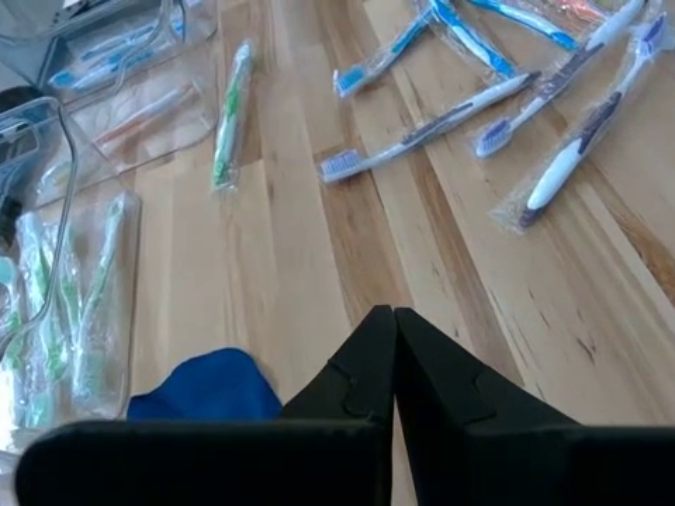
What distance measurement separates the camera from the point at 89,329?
0.343m

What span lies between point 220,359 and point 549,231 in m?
0.228

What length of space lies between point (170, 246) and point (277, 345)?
14.4 centimetres

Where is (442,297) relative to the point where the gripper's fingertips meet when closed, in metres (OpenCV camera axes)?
(0.051, 0.007, 0.171)

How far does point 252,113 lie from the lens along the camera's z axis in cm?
44.2

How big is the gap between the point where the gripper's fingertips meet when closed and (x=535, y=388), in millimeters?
164

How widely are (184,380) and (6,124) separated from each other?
263mm

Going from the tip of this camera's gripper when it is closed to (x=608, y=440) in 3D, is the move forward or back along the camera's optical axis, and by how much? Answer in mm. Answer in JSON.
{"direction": "back", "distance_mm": 75}

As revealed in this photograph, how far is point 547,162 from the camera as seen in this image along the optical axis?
0.994 feet

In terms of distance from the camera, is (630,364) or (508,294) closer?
(630,364)

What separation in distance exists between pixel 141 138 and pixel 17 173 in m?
0.116

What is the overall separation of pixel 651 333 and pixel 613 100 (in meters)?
0.166

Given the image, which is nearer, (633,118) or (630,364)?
(630,364)

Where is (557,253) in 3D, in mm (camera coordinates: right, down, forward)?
(133, 0, 269)

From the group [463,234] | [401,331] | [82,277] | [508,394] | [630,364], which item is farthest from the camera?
[82,277]

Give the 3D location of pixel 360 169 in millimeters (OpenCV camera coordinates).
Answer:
(18, -65, 353)

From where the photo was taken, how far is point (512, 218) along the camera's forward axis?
29.1 centimetres

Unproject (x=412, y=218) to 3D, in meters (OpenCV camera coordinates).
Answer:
(0.053, -0.024, 0.317)

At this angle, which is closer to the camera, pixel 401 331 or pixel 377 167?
pixel 401 331

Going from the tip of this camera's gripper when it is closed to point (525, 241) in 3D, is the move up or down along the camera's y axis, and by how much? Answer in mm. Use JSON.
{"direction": "up", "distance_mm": 27}

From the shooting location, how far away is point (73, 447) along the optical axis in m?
0.035

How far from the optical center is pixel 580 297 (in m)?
0.251

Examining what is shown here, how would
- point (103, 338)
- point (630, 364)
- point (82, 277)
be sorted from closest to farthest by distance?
point (630, 364) → point (103, 338) → point (82, 277)

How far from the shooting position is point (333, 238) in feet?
1.087

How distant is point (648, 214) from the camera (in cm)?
26.2

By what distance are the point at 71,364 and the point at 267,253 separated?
0.160 meters

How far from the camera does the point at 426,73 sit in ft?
1.279
